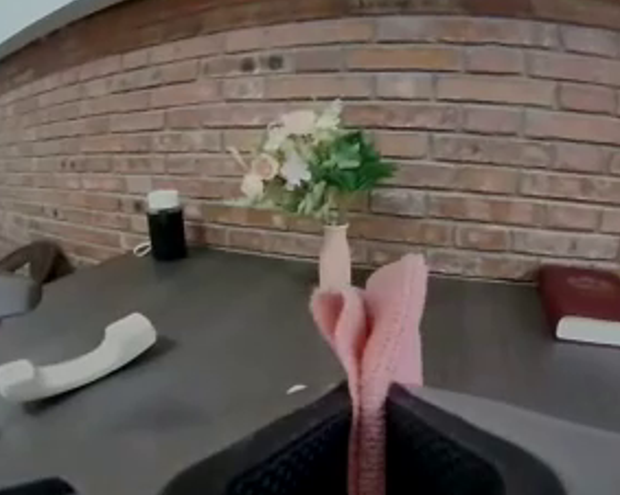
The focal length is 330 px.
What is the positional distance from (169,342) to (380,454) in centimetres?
42.6

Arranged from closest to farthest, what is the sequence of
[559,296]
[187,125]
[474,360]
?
[474,360], [559,296], [187,125]

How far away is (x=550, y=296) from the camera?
0.445 m

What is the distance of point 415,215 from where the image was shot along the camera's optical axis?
641 millimetres

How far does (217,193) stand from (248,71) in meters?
0.300

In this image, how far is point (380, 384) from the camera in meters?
0.100

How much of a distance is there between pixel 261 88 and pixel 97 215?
0.727 metres

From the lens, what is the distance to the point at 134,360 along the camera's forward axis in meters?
0.414

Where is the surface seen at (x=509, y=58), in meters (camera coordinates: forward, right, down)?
(0.483, 0.363, -0.356)

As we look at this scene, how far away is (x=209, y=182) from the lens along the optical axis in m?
0.812

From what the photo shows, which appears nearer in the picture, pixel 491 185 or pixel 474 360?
pixel 474 360

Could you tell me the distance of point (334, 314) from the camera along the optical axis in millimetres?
119

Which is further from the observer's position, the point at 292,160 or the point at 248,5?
the point at 248,5

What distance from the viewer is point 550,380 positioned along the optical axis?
323 millimetres

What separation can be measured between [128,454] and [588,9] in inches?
37.21

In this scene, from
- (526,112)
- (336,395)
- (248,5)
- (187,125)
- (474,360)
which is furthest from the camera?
(187,125)

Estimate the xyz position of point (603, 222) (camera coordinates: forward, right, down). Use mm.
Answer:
(490, 572, -41)

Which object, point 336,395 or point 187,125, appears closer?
point 336,395

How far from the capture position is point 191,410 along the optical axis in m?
0.335

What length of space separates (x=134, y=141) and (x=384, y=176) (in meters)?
0.740

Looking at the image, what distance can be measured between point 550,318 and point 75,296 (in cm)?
82.8

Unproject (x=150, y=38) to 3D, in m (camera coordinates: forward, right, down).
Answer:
(0.771, -0.452, -0.549)

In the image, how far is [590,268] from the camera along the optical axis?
1.709 feet
